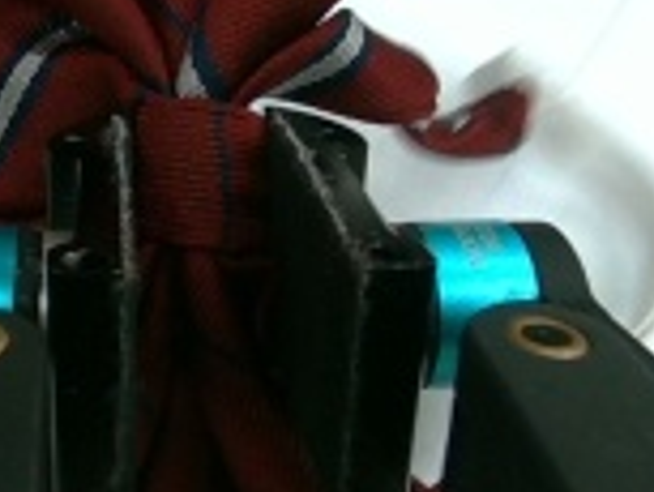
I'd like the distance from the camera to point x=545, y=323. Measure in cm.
7.8 centimetres
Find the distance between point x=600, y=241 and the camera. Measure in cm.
21.1 centimetres
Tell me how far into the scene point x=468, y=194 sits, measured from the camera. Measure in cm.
20.8 centimetres
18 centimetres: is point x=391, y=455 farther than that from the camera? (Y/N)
N
